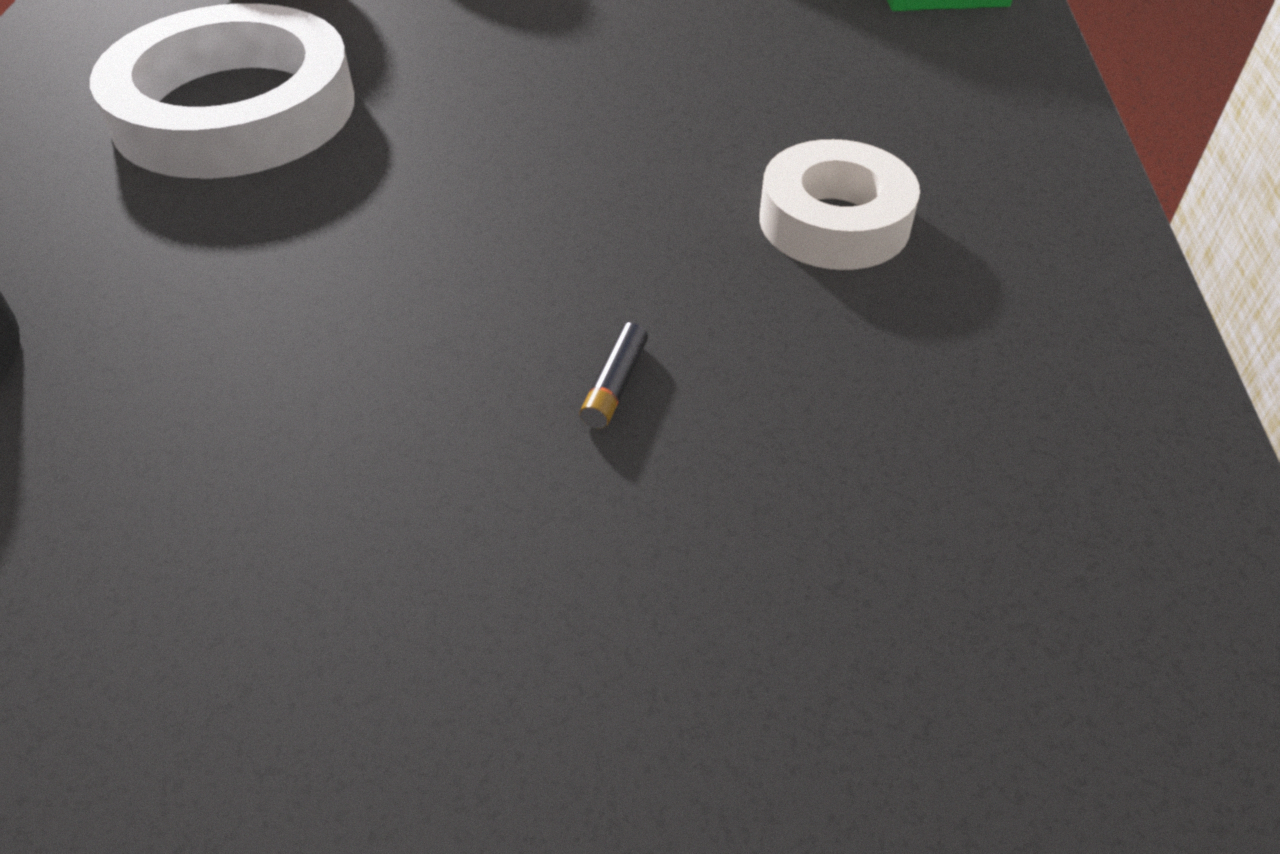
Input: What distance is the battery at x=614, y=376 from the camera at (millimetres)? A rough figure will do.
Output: 359 mm
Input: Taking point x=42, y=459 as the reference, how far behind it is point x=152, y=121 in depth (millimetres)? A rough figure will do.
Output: 92 mm
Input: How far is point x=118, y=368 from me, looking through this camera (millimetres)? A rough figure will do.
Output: 375 mm
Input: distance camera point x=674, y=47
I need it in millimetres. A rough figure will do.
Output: 529 mm
